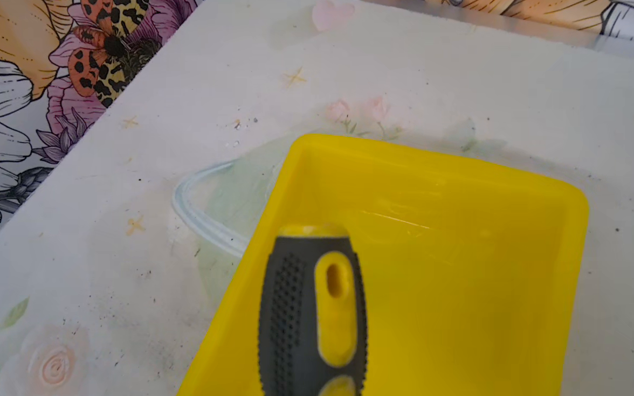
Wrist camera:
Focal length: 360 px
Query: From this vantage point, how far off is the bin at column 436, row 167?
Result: 22.6 cm.
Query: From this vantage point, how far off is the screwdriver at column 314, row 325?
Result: 7.2 cm.
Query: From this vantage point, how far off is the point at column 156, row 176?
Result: 38.0 cm.
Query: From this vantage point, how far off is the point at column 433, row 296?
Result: 25.5 cm.
